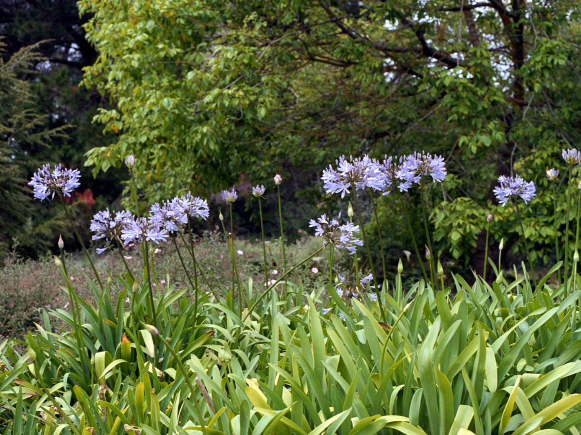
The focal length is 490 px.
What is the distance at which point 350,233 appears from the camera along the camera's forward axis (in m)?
2.18

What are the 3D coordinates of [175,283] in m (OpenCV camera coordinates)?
(-1.00, 0.57, 4.28)

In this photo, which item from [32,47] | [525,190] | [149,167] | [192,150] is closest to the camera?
[525,190]

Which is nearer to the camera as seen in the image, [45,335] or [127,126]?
[45,335]

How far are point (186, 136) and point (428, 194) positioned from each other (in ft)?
9.94

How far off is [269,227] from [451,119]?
8.56 meters

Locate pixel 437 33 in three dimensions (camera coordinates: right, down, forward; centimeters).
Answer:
(219, -275, 730)

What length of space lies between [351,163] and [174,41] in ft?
16.2

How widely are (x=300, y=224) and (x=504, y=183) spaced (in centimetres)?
929

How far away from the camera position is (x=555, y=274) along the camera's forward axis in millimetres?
7690

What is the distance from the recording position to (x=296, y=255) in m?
6.23

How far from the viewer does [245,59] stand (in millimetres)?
5404

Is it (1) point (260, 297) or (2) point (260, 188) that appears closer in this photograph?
(1) point (260, 297)

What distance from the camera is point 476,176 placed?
614 cm

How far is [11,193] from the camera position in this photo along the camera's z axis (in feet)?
26.9

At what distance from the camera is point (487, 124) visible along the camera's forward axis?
16.2 ft

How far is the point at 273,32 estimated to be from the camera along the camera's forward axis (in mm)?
6257

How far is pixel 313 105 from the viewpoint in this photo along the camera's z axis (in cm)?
696

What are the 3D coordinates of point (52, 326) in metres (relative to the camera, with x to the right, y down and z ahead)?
(-1.84, 0.84, 3.81)

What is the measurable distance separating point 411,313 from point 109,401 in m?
1.35

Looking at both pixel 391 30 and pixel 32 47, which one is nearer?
pixel 391 30

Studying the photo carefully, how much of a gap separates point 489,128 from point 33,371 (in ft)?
14.2

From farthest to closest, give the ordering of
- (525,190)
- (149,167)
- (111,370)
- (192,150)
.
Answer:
(149,167)
(192,150)
(525,190)
(111,370)
